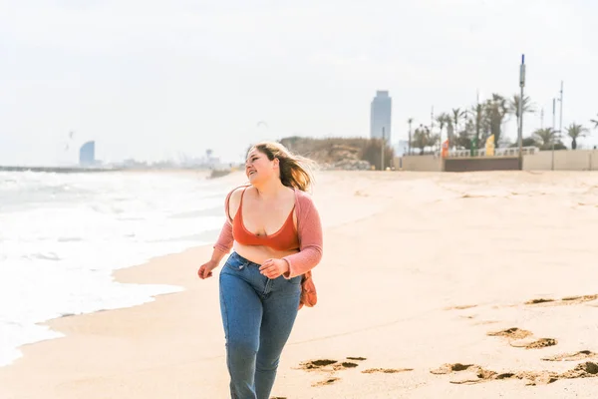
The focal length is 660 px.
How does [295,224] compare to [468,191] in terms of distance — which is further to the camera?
[468,191]

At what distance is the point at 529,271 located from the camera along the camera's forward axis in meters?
7.92

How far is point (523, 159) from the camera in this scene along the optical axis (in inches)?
1747

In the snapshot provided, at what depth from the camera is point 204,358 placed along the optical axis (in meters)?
5.42

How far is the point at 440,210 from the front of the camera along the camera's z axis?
14.2m

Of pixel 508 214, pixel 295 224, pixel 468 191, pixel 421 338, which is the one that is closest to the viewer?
pixel 295 224

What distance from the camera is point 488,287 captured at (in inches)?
289

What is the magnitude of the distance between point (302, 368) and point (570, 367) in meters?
1.86

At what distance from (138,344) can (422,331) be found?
8.35 feet

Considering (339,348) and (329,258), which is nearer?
(339,348)

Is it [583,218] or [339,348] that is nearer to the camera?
[339,348]

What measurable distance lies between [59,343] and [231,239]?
129 inches

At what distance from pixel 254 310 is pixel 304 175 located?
0.77m

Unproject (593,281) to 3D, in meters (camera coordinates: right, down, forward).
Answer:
(3.05, 0.85, 6.85)

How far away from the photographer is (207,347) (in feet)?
19.0

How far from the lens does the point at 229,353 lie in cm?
306

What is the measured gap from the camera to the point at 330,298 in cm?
761

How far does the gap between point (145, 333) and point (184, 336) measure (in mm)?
434

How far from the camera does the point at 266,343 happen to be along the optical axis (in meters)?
3.31

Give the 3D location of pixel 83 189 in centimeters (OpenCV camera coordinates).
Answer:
(-1880, -91, 5759)

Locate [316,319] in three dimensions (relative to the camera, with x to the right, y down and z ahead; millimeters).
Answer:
(175, 1205, 6633)

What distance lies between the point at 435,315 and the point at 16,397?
3.66m

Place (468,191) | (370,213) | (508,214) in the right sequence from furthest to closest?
1. (468,191)
2. (370,213)
3. (508,214)
